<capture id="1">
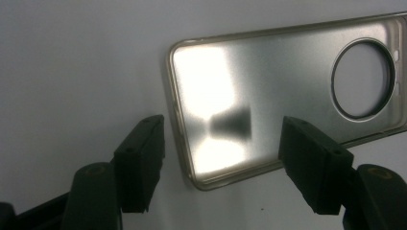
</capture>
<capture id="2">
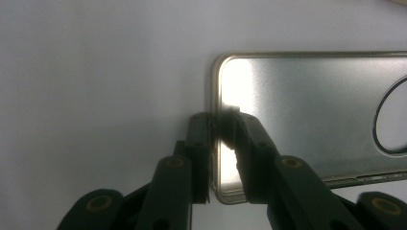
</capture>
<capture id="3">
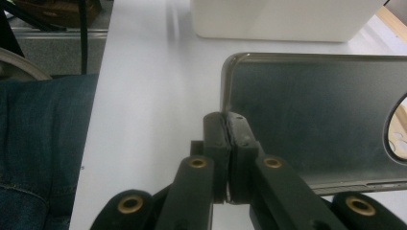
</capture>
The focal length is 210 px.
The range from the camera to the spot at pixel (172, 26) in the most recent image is 0.32 m.
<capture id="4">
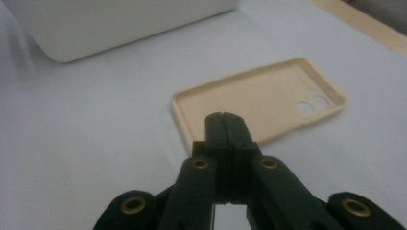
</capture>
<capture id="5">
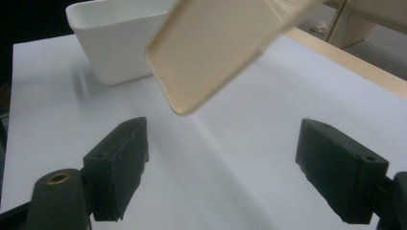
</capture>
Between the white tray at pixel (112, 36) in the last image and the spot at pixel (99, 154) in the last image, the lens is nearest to the spot at pixel (99, 154) in the last image.
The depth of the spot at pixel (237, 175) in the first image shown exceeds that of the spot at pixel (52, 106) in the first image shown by 0.03 m.
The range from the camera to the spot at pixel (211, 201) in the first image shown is 0.13 m.
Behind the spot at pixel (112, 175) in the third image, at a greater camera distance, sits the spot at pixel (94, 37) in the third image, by 0.98 m.
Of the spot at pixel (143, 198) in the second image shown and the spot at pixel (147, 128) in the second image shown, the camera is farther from the spot at pixel (147, 128) in the second image shown.
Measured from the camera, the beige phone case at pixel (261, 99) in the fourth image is 0.22 m away.
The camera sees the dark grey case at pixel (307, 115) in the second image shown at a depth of 0.12 m.
